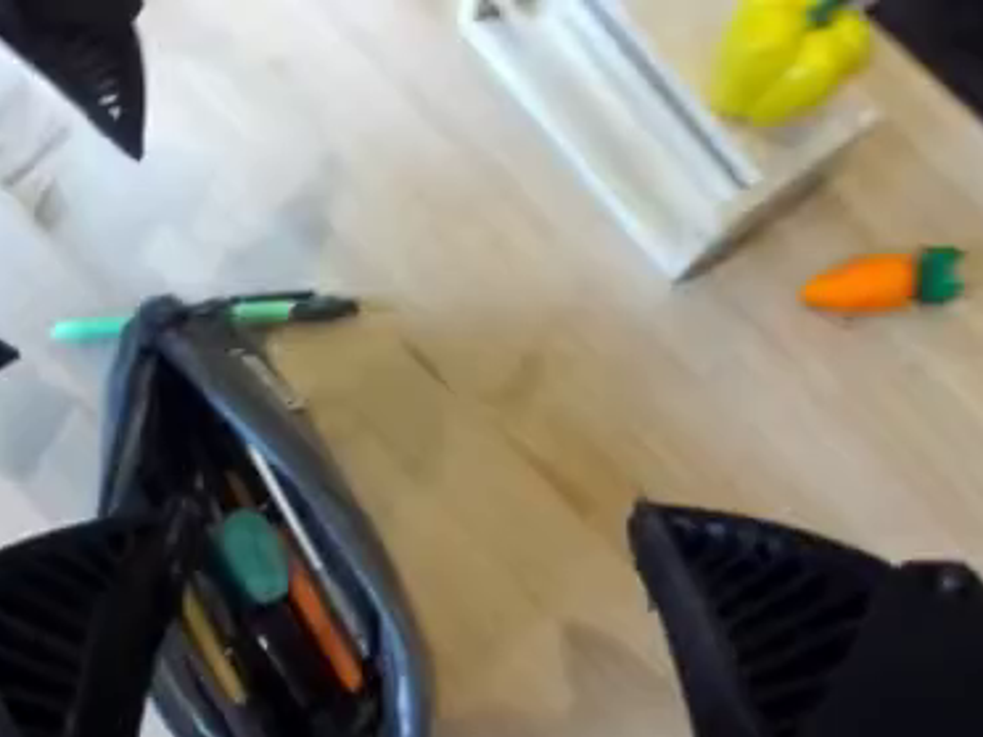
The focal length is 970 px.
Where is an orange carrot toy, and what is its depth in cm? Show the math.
Location: (883, 281)
Edges: (801, 293), (955, 272)
Size in pixels = sqrt((955 - 801)^2 + (293 - 272)^2) = 155 px
Physical size ≈ 7.8 cm
Distance from the camera = focal length * physical size / size in pixels = 970 * 7.8 / 155 = 48.8 cm
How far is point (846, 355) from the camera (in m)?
0.497
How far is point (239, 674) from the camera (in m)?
0.404
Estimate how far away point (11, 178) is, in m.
0.499
